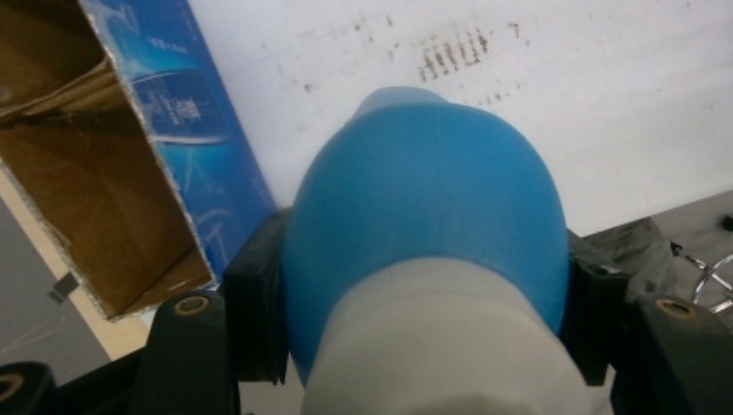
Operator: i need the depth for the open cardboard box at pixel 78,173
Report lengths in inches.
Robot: Looks like 11.4 in.
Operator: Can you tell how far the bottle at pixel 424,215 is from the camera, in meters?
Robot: Its depth is about 0.071 m.
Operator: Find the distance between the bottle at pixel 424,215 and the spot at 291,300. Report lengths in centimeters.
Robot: Straight line: 3.4 cm.
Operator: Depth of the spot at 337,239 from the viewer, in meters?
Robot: Close to 0.074 m.
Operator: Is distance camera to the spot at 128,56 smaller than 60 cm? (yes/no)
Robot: Yes.
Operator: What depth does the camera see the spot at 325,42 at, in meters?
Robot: I'd estimate 0.372 m.
